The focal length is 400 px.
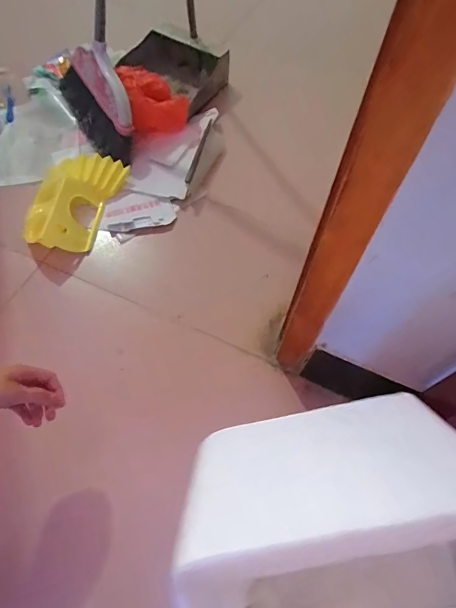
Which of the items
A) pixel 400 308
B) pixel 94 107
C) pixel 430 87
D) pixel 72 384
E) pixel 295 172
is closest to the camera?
pixel 430 87

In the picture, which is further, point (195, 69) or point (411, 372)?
point (195, 69)

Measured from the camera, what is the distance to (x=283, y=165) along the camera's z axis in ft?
3.911

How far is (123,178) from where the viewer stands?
0.816 m

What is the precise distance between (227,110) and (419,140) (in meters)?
0.848

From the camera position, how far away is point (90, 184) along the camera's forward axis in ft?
2.607

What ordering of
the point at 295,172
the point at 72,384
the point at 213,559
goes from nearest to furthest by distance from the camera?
the point at 213,559
the point at 72,384
the point at 295,172

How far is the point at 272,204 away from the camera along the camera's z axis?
126.5 centimetres

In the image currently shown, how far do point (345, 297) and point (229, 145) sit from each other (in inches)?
29.33

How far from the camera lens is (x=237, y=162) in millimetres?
1150

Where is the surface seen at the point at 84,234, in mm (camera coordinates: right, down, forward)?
(-277, -134, 771)

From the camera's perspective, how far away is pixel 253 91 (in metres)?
1.017

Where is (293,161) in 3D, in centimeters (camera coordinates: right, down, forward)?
(19.8, -42.6, 119.3)

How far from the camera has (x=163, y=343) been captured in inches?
27.51

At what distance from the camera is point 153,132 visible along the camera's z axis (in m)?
0.870

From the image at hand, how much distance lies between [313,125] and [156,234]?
650 mm

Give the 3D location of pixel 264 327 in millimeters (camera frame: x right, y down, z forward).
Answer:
(65, 42, 704)

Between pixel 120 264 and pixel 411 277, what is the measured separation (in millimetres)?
523

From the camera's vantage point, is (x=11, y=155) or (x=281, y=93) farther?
(x=281, y=93)

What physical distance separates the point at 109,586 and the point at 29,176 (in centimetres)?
76.2

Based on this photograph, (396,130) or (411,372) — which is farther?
(411,372)

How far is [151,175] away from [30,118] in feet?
1.045

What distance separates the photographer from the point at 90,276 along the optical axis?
2.461ft
